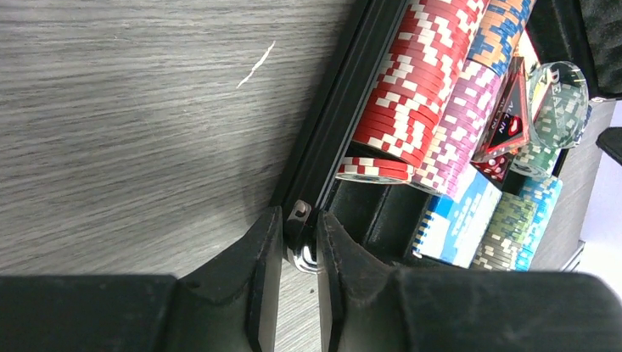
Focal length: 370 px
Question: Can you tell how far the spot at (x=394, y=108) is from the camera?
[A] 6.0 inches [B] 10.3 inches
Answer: A

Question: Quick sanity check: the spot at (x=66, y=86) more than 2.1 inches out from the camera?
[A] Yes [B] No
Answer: A

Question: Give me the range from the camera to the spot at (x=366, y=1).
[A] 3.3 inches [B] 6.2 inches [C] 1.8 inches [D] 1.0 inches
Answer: B

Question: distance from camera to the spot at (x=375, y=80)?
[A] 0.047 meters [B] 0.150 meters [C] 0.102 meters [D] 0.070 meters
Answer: B

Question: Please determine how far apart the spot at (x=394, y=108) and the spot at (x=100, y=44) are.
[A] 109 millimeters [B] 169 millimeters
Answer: A

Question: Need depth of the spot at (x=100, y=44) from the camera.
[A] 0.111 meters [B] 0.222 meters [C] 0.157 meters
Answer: A

